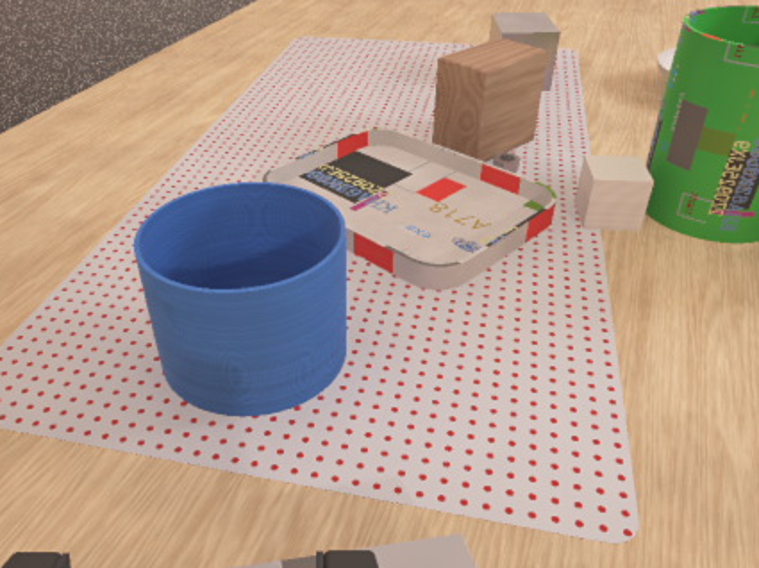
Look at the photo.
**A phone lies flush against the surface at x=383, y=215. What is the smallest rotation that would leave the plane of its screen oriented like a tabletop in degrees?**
About 0°.

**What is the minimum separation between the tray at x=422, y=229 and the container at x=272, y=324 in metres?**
About 0.047 meters.

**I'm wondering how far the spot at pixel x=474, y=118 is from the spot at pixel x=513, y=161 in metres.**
About 0.038 meters.

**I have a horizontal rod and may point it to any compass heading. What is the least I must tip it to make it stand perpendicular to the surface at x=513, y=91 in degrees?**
About 0°.

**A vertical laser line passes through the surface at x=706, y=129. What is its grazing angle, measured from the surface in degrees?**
About 1°.

